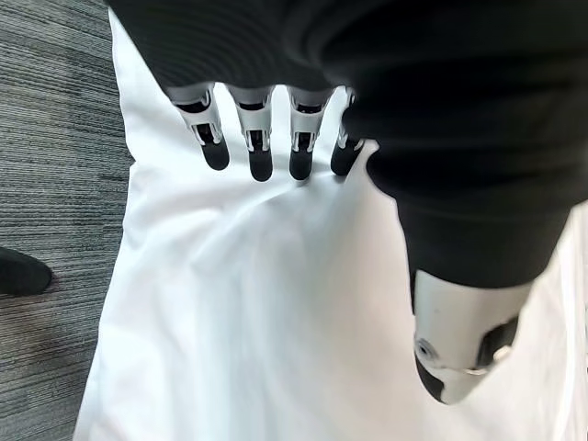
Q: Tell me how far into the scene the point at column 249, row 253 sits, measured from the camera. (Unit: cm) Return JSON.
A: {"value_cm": 18.3}
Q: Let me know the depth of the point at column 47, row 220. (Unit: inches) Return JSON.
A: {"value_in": 20.5}
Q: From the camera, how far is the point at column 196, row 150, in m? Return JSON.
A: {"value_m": 0.209}
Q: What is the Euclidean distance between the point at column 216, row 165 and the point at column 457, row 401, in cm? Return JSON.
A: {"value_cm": 14.6}
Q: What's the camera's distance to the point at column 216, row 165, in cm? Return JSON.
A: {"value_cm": 15.8}
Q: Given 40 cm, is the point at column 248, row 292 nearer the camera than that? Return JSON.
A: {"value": true}
